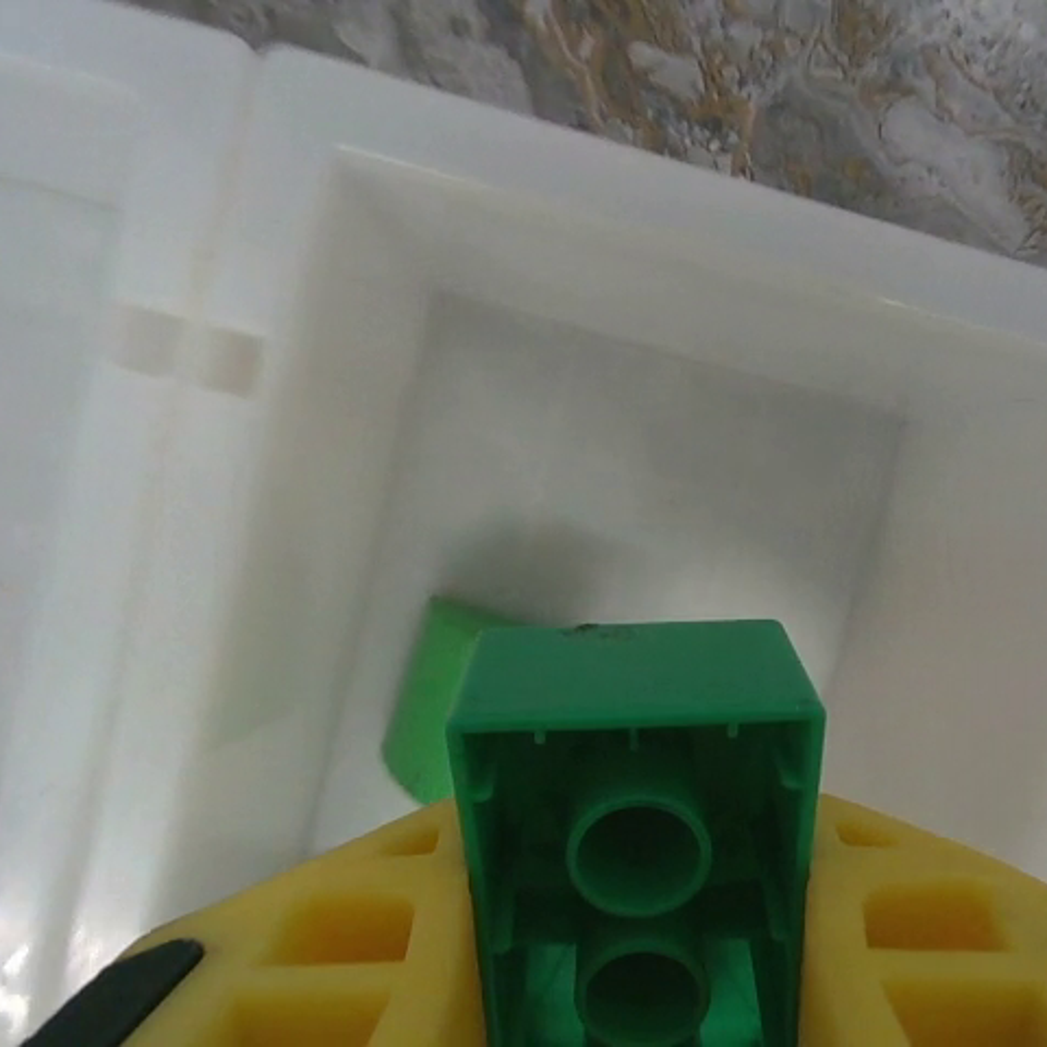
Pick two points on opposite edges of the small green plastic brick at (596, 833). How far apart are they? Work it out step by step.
Actual size ≈ 2.9 cm
Edges: (463, 833), (812, 833)
Size in pixels = 812 - 463 = 349 px
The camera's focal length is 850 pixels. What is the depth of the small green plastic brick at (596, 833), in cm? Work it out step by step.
Depth = focal length × actual size / size in pixels = 850 × 2.9 / 349 = 7.1 cm
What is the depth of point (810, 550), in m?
0.178
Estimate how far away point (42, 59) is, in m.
0.091
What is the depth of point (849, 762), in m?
0.167
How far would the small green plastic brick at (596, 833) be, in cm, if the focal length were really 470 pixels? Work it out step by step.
Depth = focal length × actual size / size in pixels = 470 × 2.9 / 349 = 3.9 cm
